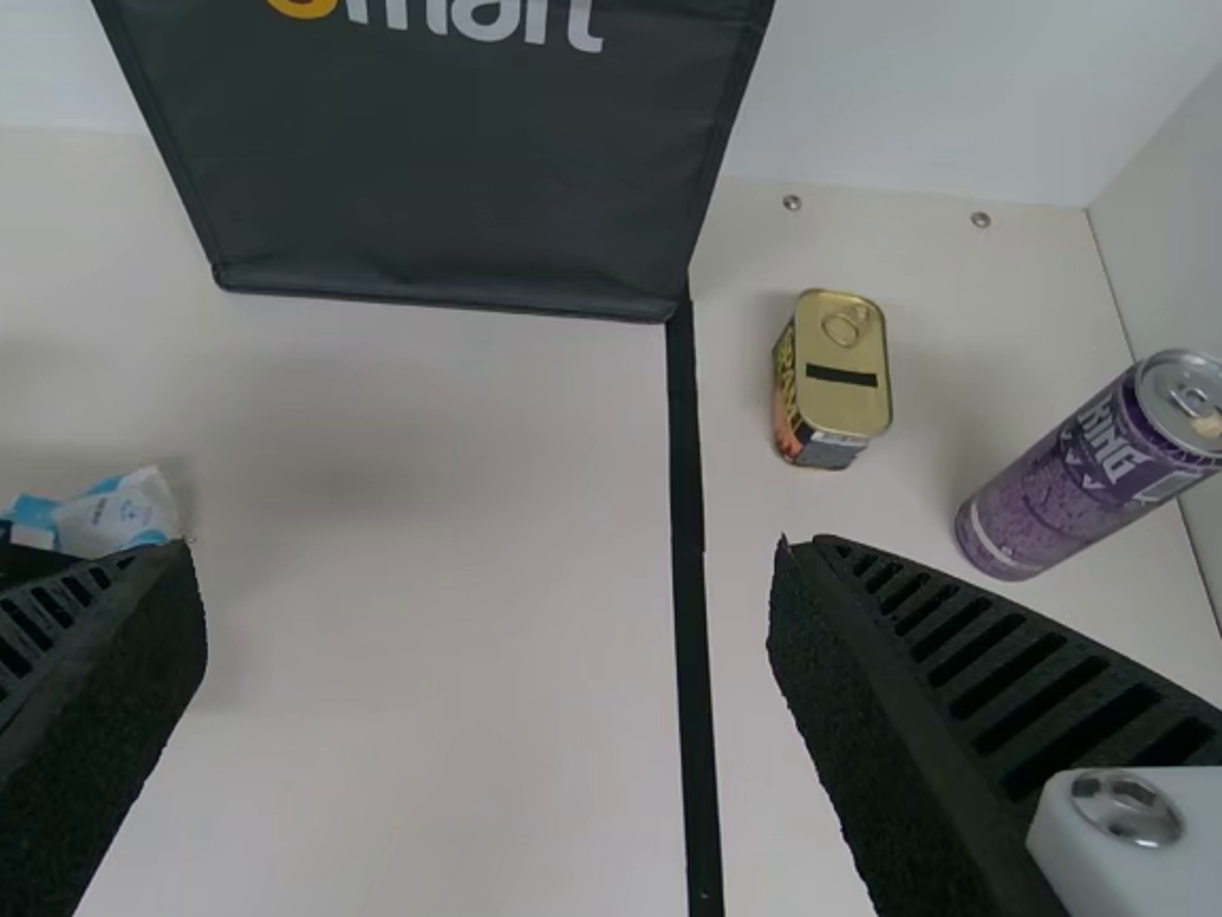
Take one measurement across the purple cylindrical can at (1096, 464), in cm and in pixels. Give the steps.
Real span ≈ 5.6 cm
Endpoints: (1069, 418), (1129, 520)
Span in pixels = √((1129 - 1069)² + (520 - 418)²) = 118 px
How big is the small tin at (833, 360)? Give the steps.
Real span ≈ 10.8 cm
Endpoints: (830, 468), (836, 292)
Span in pixels = √((836 - 830)² + (468 - 292)²) = 176 px
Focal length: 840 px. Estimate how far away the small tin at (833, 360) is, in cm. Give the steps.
Depth = focal length · real span / span in pixels = 840 · 10.8 / 176 = 51.5 cm
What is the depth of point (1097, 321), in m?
0.575
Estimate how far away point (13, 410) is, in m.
0.482
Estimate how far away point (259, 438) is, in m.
0.486
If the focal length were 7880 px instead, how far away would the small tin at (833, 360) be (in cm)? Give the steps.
Depth = focal length · real span / span in pixels = 7880 · 10.8 / 176 = 483.5 cm
